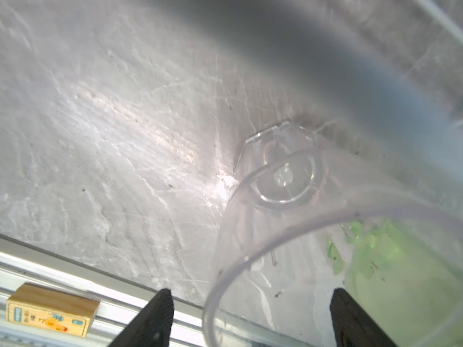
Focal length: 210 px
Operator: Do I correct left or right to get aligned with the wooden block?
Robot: left
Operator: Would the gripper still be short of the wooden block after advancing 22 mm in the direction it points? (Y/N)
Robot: Y
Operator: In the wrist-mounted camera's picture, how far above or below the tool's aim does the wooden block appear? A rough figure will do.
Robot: 74 mm down
